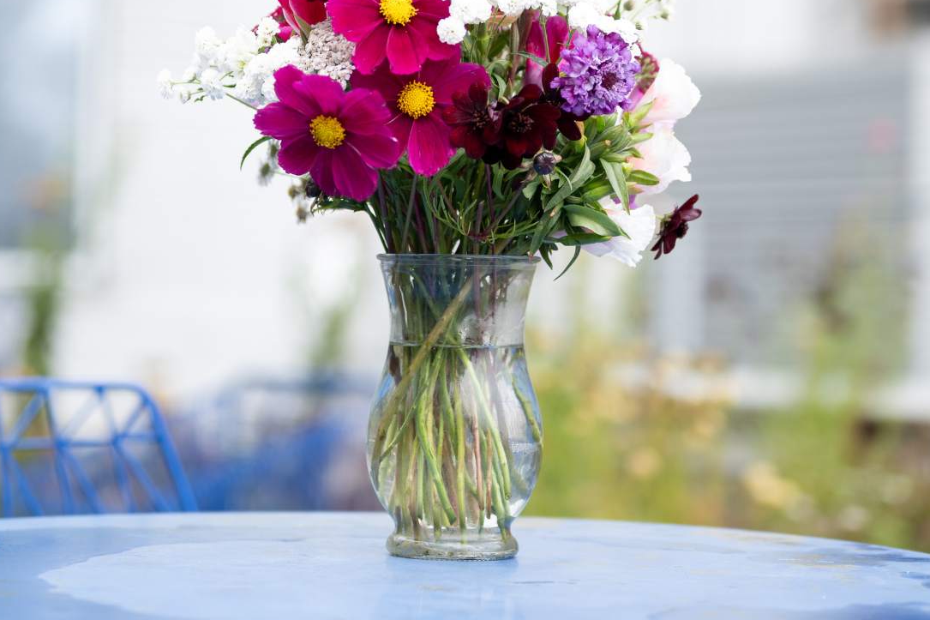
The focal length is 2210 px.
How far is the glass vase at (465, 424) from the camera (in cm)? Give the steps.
Edge pixels: (453, 255), (453, 558)
True span: about 27.6 cm
Span in pixels = 558 - 255 = 303 px
Distance = focal length * true span / span in pixels = 2210 * 27.6 / 303 = 201.3 cm
